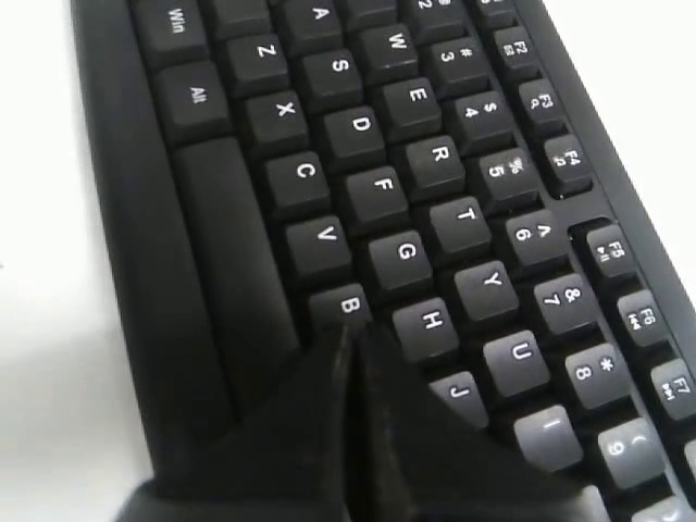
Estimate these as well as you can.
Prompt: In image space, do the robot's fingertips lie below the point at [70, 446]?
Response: No.

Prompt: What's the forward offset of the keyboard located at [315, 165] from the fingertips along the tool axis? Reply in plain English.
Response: In the pointing direction, the distance still to close between the jaws and the keyboard is 3.9 cm.

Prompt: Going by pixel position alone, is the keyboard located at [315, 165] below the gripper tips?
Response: No.

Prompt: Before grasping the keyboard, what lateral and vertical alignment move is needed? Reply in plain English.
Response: The in-plane displacement between the gripper axis and the keyboard amounts to 1.0 cm left and 4.2 cm up.

